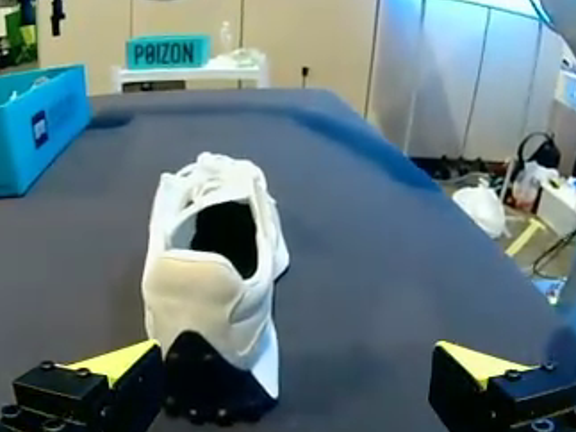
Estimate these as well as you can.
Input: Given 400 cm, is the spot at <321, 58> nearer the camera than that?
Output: Yep
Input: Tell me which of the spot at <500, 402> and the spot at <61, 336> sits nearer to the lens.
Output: Going with the spot at <500, 402>.
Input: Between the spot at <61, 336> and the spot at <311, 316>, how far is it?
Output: About 22.0 cm apart.
